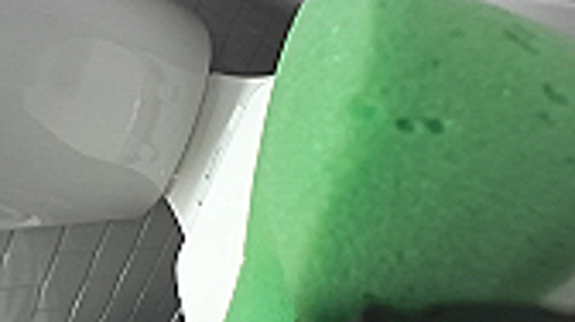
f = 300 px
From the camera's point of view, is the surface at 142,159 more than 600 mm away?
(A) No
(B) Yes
A
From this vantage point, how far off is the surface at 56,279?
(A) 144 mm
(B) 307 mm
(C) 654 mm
C
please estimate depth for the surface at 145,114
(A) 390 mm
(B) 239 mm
A
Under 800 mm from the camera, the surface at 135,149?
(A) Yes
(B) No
A
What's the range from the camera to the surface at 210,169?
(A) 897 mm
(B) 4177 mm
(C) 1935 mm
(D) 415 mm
D
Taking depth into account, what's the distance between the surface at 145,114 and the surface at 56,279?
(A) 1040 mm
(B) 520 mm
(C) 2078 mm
B
